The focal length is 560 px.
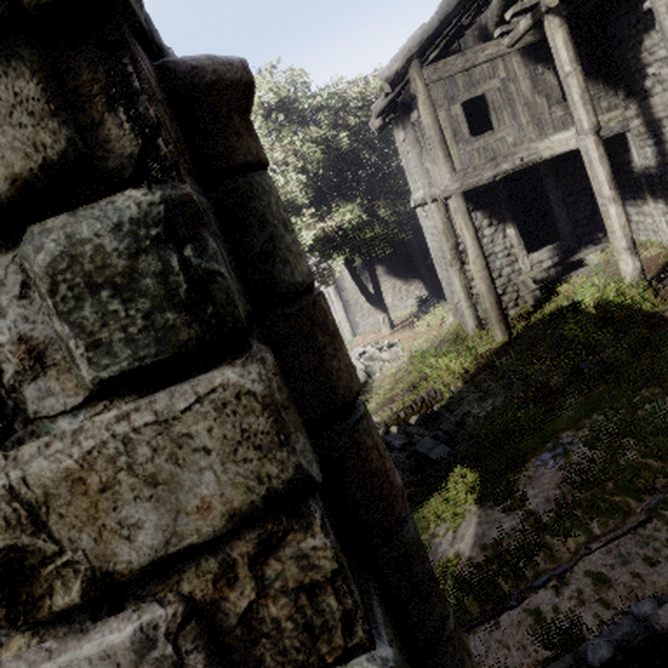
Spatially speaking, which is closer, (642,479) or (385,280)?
(642,479)

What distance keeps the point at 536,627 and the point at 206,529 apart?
456 cm

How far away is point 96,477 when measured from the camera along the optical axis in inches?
77.4

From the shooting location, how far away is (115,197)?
1.84 meters

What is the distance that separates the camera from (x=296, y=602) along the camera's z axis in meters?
2.17

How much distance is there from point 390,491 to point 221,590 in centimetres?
104

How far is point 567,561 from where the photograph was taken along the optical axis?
5.93m

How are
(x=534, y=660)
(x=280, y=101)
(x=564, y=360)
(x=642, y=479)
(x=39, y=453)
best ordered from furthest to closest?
1. (x=280, y=101)
2. (x=564, y=360)
3. (x=642, y=479)
4. (x=534, y=660)
5. (x=39, y=453)

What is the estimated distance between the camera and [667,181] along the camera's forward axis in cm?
1255

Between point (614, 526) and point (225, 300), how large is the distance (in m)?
5.56

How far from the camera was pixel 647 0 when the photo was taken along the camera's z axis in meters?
10.6

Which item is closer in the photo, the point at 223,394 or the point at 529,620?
the point at 223,394

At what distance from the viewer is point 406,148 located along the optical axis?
17.5 m

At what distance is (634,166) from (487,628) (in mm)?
12246

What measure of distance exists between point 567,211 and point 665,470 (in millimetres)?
11297

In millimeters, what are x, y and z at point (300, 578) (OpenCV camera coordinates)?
(-120, 864, 2159)

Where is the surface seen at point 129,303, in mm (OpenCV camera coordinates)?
(-676, -113, 1862)

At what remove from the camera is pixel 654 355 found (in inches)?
352

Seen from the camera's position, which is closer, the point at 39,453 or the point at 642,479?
the point at 39,453

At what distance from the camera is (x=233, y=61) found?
2524 mm

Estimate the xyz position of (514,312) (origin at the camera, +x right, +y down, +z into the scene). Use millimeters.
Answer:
(5284, -733, 16249)

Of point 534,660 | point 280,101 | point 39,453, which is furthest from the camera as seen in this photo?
point 280,101

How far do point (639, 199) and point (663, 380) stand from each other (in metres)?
8.53
